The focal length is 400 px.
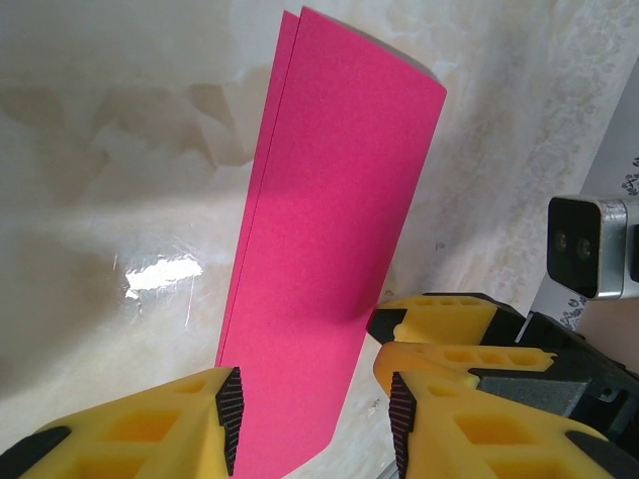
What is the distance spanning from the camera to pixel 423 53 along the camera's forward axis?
15.3 cm

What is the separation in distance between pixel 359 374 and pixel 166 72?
184 mm

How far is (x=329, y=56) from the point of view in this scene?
11.8 centimetres

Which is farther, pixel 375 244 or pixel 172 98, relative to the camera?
pixel 375 244

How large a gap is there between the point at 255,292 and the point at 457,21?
0.135 metres

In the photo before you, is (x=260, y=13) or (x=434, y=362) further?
(x=434, y=362)

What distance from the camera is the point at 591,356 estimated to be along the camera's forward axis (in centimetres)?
15.2

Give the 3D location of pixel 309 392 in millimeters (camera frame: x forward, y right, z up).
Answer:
(184, -4, -71)

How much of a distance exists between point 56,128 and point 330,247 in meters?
0.097

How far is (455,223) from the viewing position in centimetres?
24.5

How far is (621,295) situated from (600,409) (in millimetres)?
46

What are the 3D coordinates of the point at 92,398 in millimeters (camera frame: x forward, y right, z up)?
(101, -59, -41)

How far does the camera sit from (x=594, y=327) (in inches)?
7.13

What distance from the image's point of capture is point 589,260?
6.40 inches

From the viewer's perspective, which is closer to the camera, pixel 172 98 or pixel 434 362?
pixel 172 98

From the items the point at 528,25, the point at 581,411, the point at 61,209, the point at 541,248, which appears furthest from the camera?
the point at 541,248

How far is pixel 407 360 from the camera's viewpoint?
149mm

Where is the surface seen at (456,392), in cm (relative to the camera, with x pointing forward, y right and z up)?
(7.7, 2.7, -3.0)

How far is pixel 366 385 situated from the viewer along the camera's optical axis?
0.772 feet

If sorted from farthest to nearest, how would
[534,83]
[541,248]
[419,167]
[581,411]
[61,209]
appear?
[541,248] → [534,83] → [419,167] → [581,411] → [61,209]

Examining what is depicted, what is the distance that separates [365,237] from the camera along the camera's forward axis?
0.553ft

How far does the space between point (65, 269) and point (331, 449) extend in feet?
0.650

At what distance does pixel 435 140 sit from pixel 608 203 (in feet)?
0.242
